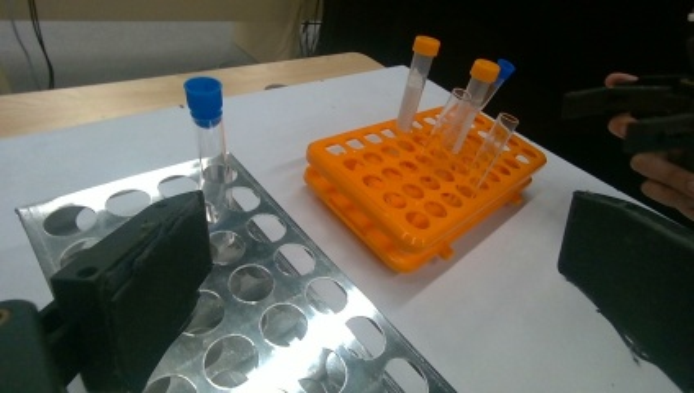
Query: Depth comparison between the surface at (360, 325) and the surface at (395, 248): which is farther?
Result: the surface at (395, 248)
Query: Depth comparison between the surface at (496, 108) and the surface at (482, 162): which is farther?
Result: the surface at (496, 108)
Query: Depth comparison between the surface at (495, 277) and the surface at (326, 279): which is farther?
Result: the surface at (495, 277)
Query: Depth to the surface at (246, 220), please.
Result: around 0.177 m
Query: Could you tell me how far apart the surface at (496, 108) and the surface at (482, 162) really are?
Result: around 0.967 m
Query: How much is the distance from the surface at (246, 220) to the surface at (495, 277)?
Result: around 0.217 m
